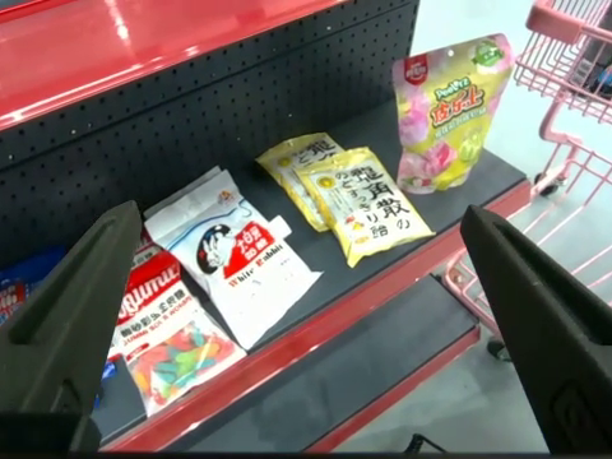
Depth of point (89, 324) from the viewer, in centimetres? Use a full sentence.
Point (89, 324) has a depth from the camera of 8.8 centimetres.

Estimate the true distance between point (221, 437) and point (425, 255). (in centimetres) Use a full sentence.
The 3D distance between point (221, 437) and point (425, 255) comes to 53.4 centimetres.

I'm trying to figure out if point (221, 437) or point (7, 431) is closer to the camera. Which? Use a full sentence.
Comparing point (221, 437) and point (7, 431), the smaller distance from the camera belongs to point (7, 431).

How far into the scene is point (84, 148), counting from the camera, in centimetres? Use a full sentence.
Point (84, 148) is at a depth of 51.6 centimetres.

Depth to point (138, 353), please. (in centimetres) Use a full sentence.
Judging by eye, point (138, 353) is 46.6 centimetres from the camera.

